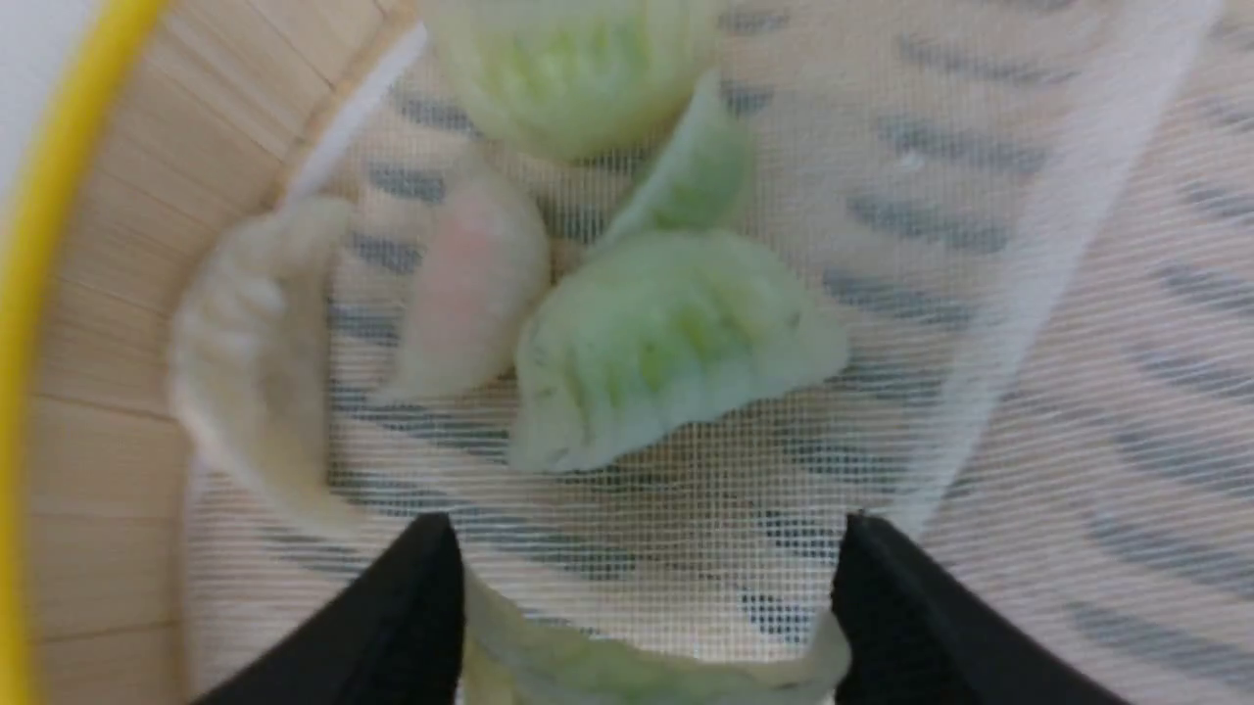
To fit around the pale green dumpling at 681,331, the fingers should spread 3.1 cm.
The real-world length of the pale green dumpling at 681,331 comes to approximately 4.9 cm.
